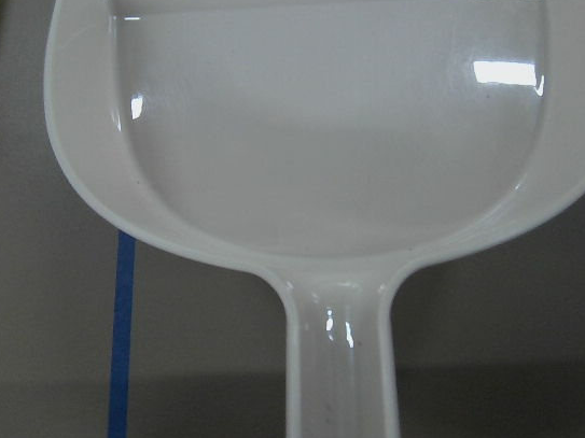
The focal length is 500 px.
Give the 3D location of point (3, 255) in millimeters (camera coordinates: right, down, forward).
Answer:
(-172, 22, 303)

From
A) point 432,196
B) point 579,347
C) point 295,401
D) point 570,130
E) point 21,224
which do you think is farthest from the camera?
point 21,224

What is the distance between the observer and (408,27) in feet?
0.749

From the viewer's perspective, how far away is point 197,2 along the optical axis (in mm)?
237

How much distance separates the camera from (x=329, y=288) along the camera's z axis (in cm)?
16.0

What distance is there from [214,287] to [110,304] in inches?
2.41

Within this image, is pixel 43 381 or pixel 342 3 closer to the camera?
pixel 342 3

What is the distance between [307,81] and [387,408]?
0.476 feet

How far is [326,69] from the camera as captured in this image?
0.747 ft

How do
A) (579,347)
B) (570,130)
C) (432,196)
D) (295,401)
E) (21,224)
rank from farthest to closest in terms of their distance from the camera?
1. (21,224)
2. (579,347)
3. (432,196)
4. (570,130)
5. (295,401)

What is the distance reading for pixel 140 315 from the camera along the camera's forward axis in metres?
0.290

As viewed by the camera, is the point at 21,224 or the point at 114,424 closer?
the point at 114,424

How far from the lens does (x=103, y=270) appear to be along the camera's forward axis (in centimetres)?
29.7

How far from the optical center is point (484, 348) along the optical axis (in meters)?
0.274

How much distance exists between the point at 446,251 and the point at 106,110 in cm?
15.9

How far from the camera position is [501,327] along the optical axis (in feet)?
0.904

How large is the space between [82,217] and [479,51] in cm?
23.8

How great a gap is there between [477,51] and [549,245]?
0.412ft

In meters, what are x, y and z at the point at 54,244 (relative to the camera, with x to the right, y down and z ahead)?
(-0.142, 0.015, 0.302)

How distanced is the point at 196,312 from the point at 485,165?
0.571ft

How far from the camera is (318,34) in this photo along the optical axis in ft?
0.757

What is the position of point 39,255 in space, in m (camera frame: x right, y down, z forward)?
(-0.150, 0.022, 0.301)
